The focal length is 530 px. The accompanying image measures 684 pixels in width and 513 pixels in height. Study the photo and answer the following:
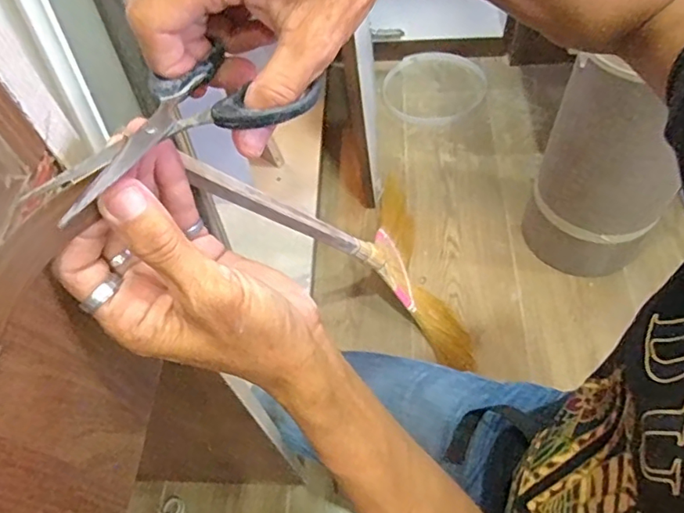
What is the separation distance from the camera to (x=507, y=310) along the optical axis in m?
0.978

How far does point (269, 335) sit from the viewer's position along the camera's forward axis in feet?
0.796

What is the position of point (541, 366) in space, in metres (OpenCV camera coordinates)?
(0.346, 0.190, 0.919)

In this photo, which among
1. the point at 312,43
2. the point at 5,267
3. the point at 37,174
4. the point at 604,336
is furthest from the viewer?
the point at 604,336

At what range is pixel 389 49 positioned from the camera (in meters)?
1.372

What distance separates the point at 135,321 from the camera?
23.5 centimetres

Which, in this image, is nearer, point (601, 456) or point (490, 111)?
point (601, 456)

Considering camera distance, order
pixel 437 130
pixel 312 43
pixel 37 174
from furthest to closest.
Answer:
pixel 437 130 > pixel 312 43 > pixel 37 174

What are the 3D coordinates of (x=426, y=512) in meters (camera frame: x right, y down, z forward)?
(0.050, 0.150, 0.310)

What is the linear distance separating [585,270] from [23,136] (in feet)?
3.328

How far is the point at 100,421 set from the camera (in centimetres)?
27.1

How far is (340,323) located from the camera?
98.6 cm

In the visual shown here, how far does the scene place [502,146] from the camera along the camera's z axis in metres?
1.205

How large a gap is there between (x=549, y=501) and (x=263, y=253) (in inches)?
26.04

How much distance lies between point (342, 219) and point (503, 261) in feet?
1.096

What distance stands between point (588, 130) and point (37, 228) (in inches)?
29.17

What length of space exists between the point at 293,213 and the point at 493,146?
658 millimetres

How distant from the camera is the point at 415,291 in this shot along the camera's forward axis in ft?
3.297

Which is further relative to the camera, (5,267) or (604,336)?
(604,336)

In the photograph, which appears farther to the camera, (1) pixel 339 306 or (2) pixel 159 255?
(1) pixel 339 306

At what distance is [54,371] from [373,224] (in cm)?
91.3

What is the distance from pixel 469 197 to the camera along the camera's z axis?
3.720 ft

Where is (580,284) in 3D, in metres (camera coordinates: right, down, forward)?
(0.452, 0.053, 1.006)
